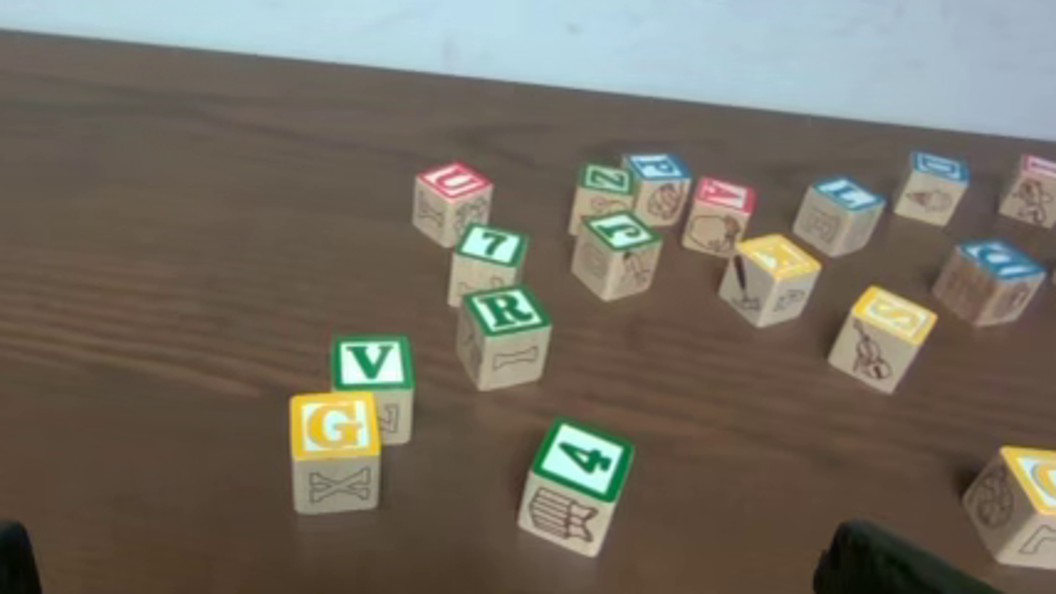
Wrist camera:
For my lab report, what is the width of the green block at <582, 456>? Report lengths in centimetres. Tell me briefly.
Width-wise, the green block at <582, 456> comes in at 2.9 centimetres.

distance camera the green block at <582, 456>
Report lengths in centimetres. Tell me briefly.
The distance between the lens and the green block at <582, 456> is 27.4 centimetres.

